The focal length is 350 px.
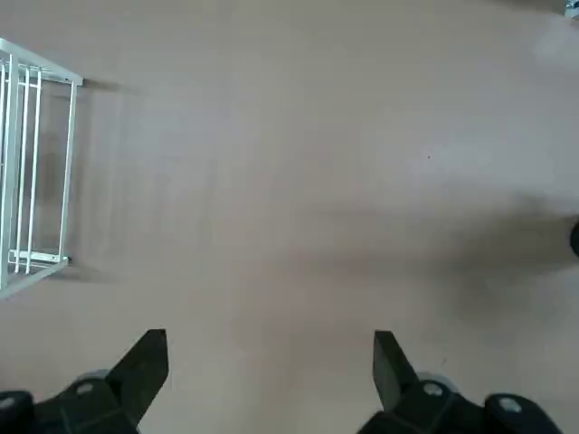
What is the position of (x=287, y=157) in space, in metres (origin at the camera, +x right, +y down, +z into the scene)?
(-0.007, -0.110, 0.603)

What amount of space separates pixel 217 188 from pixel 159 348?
48.6 cm

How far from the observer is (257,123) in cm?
59.1

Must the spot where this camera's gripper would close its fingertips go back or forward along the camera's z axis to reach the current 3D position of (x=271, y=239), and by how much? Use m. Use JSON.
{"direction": "forward", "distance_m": 0.465}

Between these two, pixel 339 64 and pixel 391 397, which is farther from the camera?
pixel 339 64

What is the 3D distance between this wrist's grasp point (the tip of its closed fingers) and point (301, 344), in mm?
528

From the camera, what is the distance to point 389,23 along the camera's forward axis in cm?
58.1

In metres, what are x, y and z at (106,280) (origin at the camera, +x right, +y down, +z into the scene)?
(-0.324, 0.103, 0.611)

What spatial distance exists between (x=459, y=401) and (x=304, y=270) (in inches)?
21.31

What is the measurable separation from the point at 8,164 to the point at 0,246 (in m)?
0.11

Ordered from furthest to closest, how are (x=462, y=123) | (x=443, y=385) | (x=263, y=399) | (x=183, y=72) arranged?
(x=263, y=399), (x=462, y=123), (x=183, y=72), (x=443, y=385)

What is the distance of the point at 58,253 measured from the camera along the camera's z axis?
1.957ft

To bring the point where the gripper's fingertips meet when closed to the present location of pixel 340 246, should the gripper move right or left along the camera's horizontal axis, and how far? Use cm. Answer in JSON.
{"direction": "right", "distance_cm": 9.7}

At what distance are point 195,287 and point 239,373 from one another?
0.18 metres

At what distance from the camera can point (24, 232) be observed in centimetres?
58.5

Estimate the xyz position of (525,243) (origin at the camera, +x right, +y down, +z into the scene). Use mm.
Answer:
(440, 41, 654)

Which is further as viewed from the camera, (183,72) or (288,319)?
(288,319)

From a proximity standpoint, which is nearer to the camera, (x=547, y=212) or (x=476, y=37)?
(x=476, y=37)

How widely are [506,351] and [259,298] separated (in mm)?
496

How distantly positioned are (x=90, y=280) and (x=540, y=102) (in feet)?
2.80

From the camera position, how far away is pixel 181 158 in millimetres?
591

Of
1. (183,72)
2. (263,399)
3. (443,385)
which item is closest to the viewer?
(443,385)

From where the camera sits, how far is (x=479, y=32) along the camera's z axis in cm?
59.4

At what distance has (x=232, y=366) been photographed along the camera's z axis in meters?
0.65

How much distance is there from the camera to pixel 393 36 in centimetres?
58.5

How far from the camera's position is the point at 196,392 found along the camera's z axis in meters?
0.65

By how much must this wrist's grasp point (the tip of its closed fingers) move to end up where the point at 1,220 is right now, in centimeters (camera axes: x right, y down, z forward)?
(-35.3, -5.3, 27.7)
